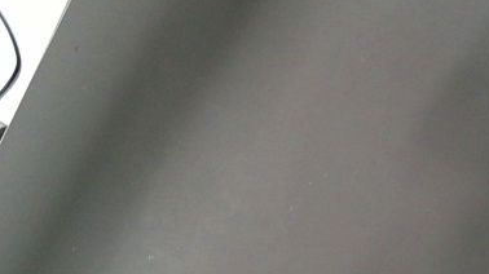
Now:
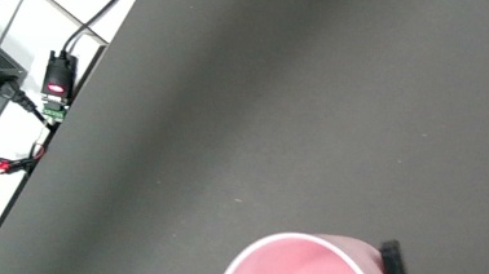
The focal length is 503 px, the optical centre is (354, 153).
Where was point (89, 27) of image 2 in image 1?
out of view
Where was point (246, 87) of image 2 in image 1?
[144, 155]
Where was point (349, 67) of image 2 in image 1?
[236, 131]
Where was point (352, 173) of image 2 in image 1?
[250, 223]
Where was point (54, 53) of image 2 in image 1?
out of view
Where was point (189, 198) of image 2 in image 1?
[104, 260]
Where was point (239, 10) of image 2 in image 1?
[129, 88]
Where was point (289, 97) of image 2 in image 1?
[184, 161]
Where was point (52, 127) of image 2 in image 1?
out of view
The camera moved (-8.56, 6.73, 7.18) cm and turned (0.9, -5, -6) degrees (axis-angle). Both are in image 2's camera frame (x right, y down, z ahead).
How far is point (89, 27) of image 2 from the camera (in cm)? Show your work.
In image 1: out of view, so can't triangulate
Depth: about 62.0 cm
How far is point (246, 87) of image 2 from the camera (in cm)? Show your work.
In image 1: (144, 155)
Lens distortion: small
With the camera's turn undone = (144, 155) rotated by (-0.9, 5, 6) degrees = (194, 144)
Shift in y = 144 - 87 = 57 px
Pixels from centre = 144 - 153 = -9 px
Depth = (focal length * move down - pixels from centre * move ahead) / shift = (503 * 6.73 - (-9) * 7.18) / 57 = (3385.19 - (-64.62)) / 57 = 3449.81 / 57 = 60.5 cm
